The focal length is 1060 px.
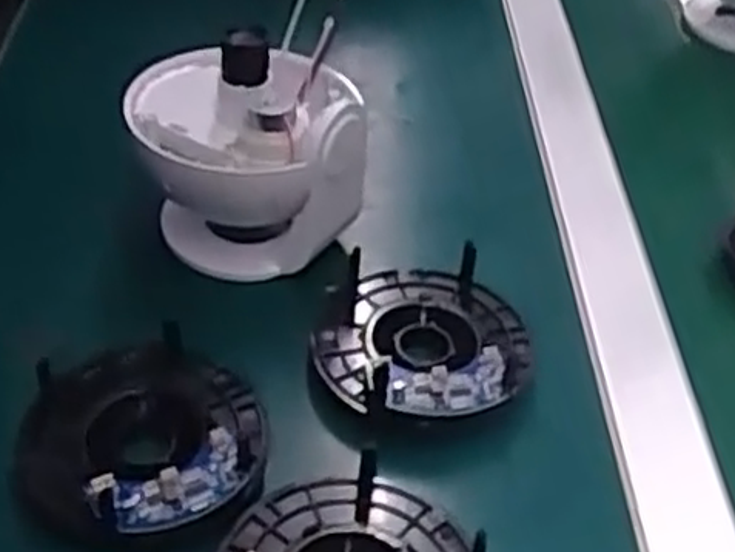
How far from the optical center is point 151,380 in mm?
470

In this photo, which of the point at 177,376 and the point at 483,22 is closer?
the point at 177,376

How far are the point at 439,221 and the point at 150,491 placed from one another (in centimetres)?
26.8

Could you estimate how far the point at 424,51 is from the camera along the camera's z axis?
0.754 metres

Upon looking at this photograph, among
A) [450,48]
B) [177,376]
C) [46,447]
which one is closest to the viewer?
[46,447]

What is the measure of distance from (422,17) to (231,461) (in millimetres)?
418

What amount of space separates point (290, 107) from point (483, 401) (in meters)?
0.158

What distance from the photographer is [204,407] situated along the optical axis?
0.461 meters

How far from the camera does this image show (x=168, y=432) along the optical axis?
452 millimetres

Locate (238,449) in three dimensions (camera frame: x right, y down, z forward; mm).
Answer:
(-53, 71, 430)

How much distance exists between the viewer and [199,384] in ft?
1.548

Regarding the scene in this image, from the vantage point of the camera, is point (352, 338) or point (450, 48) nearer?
point (352, 338)

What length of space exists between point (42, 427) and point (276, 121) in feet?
0.561

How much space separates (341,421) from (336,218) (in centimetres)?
11.5

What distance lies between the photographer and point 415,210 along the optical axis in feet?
2.007

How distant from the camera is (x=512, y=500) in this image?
19.19 inches

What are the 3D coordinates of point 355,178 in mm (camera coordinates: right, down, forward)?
(-6, -49, 529)

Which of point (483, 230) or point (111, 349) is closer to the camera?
point (111, 349)

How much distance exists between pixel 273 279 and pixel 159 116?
101 millimetres

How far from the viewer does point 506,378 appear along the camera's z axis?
1.548ft

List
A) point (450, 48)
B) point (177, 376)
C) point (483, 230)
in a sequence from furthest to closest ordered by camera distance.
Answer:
1. point (450, 48)
2. point (483, 230)
3. point (177, 376)

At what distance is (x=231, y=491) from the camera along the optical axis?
0.419m

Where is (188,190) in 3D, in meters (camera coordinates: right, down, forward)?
(-0.086, -0.041, 0.506)
